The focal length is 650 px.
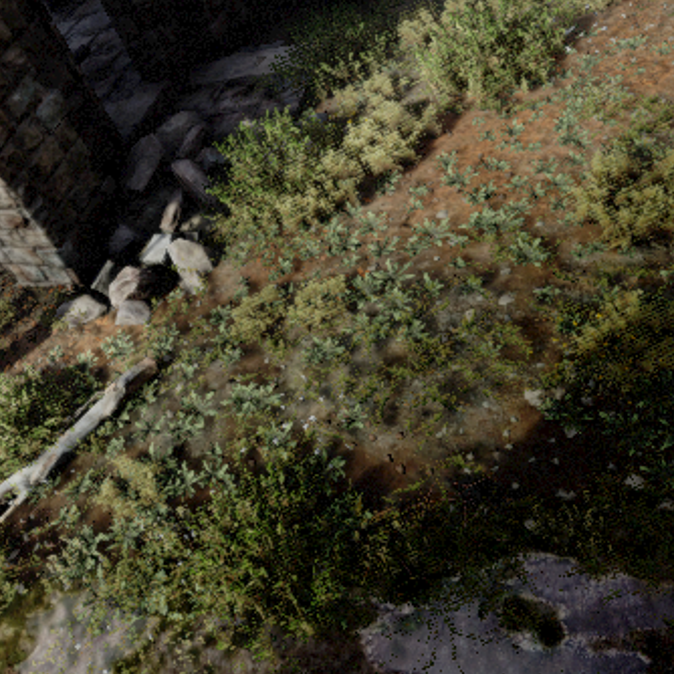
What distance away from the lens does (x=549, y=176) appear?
6.50 meters

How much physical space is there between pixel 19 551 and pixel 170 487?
162 cm

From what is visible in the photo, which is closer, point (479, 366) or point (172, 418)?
point (479, 366)

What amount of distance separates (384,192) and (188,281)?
7.84ft

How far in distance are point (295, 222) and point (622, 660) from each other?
4723 millimetres

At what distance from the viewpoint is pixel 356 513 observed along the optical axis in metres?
5.04

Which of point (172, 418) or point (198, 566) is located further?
point (172, 418)

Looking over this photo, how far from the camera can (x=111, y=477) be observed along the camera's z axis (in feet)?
19.3

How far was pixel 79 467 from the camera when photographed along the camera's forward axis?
6.14 m

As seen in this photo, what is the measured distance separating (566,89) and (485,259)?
2491mm

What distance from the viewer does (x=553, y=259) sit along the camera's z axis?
19.6 ft

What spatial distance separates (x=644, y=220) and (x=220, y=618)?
4.59 metres

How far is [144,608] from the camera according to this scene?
5.09 meters

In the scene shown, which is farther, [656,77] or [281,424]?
[656,77]

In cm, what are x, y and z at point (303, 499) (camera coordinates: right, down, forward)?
(-30, 123, 512)

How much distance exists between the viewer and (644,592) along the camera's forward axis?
429cm

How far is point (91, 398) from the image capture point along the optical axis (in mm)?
6326

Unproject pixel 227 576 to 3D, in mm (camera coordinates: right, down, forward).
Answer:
(-845, 1746, 4847)

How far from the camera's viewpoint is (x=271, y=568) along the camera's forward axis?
4.94 meters

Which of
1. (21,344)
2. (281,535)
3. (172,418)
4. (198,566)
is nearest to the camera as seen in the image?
(281,535)

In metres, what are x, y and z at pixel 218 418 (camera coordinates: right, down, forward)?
(-1.13, 0.75, 5.99)

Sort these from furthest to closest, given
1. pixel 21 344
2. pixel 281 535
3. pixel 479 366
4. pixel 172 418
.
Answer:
pixel 21 344 > pixel 172 418 > pixel 479 366 > pixel 281 535

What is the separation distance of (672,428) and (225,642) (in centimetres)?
339
